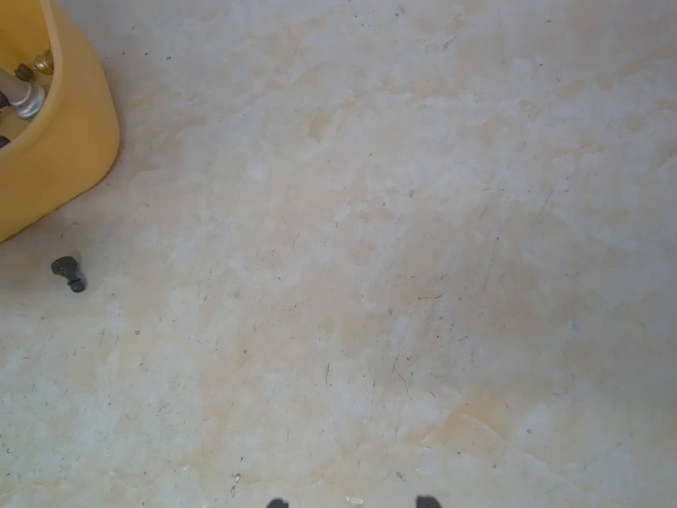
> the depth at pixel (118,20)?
About 0.350 m from the camera.
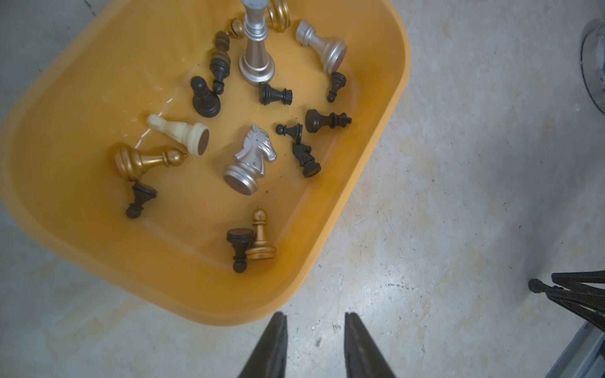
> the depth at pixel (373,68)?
About 0.192 m from the camera.
